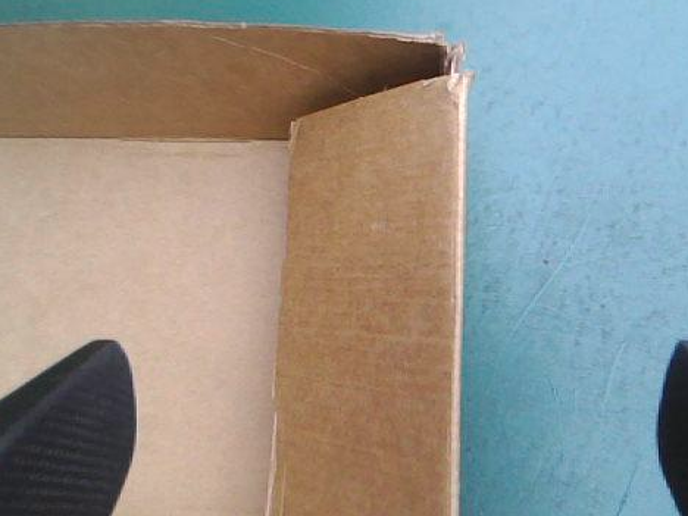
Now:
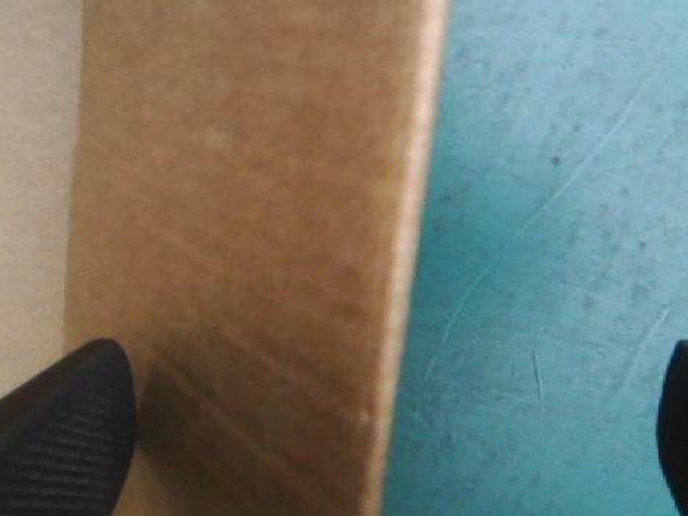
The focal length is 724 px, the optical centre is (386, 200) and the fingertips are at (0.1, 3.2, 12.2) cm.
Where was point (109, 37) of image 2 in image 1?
[310, 201]
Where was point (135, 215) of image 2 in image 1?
[331, 274]
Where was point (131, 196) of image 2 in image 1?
[328, 267]
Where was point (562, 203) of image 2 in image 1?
[553, 285]
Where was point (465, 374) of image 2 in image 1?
[509, 392]
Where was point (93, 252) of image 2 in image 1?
[301, 304]
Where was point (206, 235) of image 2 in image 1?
[374, 266]
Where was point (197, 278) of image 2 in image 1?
[371, 285]
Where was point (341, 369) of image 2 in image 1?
[441, 287]
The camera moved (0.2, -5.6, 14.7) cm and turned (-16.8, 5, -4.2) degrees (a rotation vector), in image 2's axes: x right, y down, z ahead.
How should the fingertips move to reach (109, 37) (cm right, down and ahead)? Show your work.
Same point in image 1: (310, 201)
Lens distortion: small
Corrected for the turn = (310, 201) rotated by (16.8, -5, 4.2) degrees = (248, -27)
Shift in x = 248 - 109 = 139 px
Pixels from centre = 248 - 386 = -138 px
Depth = (focal length × move right - pixels from centre × move ahead) / shift = (724 × 0.2 - (-138) × 14.7) / 139 = (144.8 - (-2028.6)) / 139 = 2173.4 / 139 = 15.6 cm
Right of the camera = (x - centre x) × depth / focal length = (109 - 386) × 15.6 / 724 = -6.0 cm
Down from the camera = (y - centre y) × depth / focal length = (37 - 200) × 15.6 / 724 = -3.5 cm
Offset = (right, down, depth) - fingertips = (-6.0, -3.5, 15.6) - (0.1, 3.2, 12.2) = (-6.1, -6.7, 3.4) cm
Would the fingertips close on that exact spot? no
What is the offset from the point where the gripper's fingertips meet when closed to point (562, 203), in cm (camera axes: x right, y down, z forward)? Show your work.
Same point in image 1: (553, 285)
Lens distortion: small
Corrected for the turn = (553, 285) rotated by (16.8, -5, 4.2) degrees = (489, 81)
Shift in y = 81 - 203 = -122 px
Pixels from centre = 81 - 200 = -119 px
Depth = (focal length × move down - pixels from centre × move ahead) / shift = (724 × (-5.6) - (-119) × 14.7) / (-122) = (-4054.4 - (-1749.3)) / (-122) = -2305.1 / (-122) = 18.9 cm
Right of the camera = (x - centre x) × depth / focal length = (562 - 386) × 18.9 / 724 = 4.6 cm
Down from the camera = (y - centre y) × depth / focal length = (203 - 200) × 18.9 / 724 = 0.1 cm
Offset = (right, down, depth) - fingertips = (4.6, 0.1, 18.9) - (0.1, 3.2, 12.2) = (4.5, -3.1, 6.7) cm
Would the fingertips close on that exact spot? no
